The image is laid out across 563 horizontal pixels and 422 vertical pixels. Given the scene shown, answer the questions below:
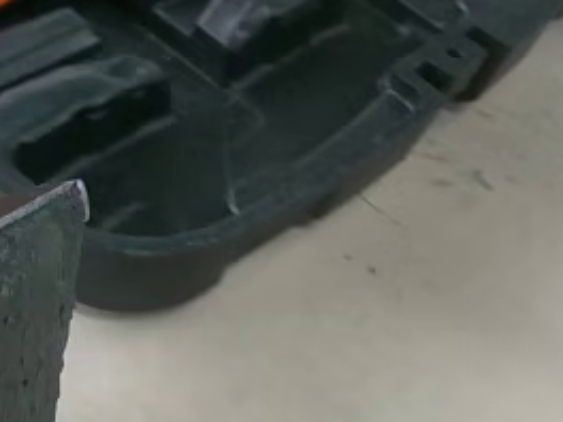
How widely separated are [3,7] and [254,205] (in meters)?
0.093

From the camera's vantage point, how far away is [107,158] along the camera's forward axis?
0.196 meters

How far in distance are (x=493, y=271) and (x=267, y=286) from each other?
5.9 cm

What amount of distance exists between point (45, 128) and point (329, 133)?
0.070m

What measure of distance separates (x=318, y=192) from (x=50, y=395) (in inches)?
4.17

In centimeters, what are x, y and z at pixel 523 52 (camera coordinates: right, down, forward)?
(7.7, -5.1, 26.5)

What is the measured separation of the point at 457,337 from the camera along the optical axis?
0.628ft

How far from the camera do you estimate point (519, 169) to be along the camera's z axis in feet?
0.781

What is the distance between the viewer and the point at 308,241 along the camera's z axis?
199mm

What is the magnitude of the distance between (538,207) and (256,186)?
8.2 cm

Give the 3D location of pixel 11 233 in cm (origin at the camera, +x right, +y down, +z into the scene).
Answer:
(-2.6, 0.2, 8.1)

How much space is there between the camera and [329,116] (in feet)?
0.718

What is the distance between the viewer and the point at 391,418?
0.173m

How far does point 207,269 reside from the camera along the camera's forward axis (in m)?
0.177

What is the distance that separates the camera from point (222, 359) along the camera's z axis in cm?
17.3

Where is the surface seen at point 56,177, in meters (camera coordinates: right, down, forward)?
(-0.050, -0.007, 0.190)

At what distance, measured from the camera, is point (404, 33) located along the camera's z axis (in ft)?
0.841

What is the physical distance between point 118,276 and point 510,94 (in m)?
0.148
